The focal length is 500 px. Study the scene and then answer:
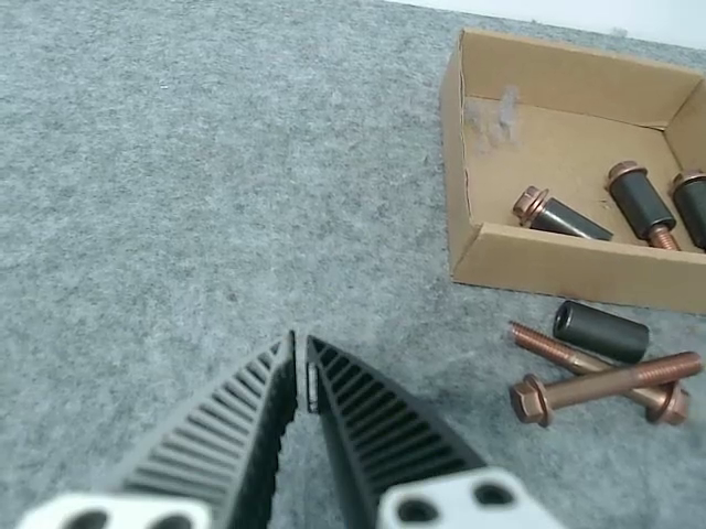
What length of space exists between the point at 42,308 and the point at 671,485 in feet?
0.823

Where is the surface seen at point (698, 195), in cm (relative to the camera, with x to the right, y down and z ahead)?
(18.2, -4.0, 26.1)

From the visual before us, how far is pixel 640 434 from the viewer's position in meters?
0.196

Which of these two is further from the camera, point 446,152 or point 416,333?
point 446,152

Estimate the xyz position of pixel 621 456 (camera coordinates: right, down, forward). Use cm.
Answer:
(10.3, 7.1, 19.1)

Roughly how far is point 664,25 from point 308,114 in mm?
322

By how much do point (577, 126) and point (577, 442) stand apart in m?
0.204

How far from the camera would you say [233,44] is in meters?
0.305

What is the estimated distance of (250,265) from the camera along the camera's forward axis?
8.59 inches

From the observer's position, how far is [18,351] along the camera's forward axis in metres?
0.187

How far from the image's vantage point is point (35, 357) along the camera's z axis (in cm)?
18.6

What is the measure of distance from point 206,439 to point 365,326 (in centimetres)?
12.2

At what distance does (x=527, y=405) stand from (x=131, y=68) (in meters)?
0.264

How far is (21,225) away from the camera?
8.51 inches

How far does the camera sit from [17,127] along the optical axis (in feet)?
0.805

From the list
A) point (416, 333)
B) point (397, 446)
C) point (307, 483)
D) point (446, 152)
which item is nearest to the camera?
point (397, 446)

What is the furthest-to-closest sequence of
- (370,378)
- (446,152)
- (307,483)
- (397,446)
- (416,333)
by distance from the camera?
(446,152)
(416,333)
(307,483)
(370,378)
(397,446)

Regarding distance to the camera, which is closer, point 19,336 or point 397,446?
point 397,446

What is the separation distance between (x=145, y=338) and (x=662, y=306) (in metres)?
0.227

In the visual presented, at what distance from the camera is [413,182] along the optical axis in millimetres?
255

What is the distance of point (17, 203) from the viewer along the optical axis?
22.2 centimetres

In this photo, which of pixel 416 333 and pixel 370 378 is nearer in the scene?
pixel 370 378

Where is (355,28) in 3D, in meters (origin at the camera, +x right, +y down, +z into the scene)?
(0.003, -0.162, 0.332)
